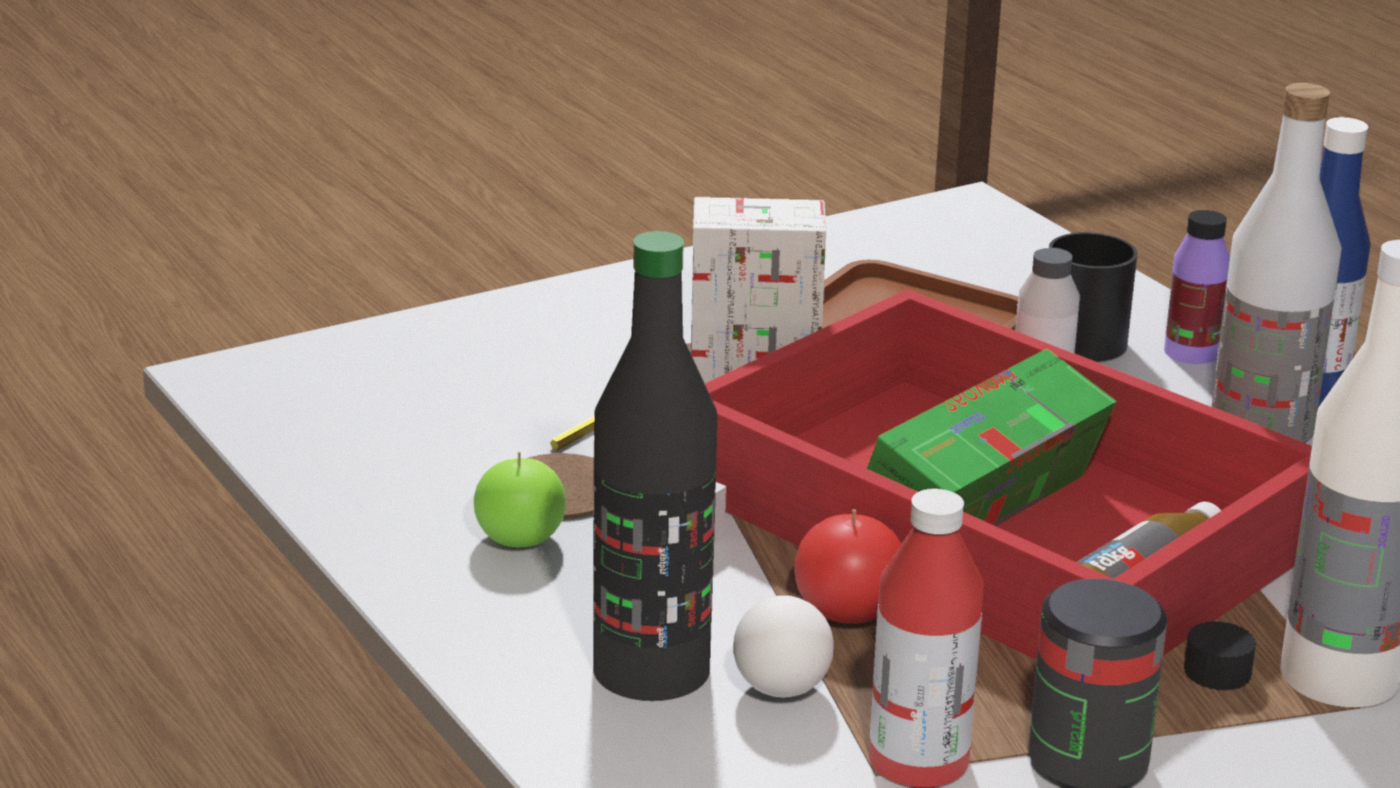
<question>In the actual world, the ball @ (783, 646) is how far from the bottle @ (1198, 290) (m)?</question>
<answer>approx. 0.61 m</answer>
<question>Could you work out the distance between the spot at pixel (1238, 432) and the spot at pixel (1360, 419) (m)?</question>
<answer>approx. 0.26 m</answer>
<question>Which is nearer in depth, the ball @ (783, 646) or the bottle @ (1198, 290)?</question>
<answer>the ball</answer>
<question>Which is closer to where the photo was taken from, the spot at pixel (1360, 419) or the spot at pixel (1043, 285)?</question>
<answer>the spot at pixel (1360, 419)</answer>
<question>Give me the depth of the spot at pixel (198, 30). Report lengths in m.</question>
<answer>approx. 4.59 m</answer>
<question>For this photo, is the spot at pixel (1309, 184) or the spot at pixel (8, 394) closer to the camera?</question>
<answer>the spot at pixel (1309, 184)</answer>
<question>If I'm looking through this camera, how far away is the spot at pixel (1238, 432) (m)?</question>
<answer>approx. 1.84 m</answer>
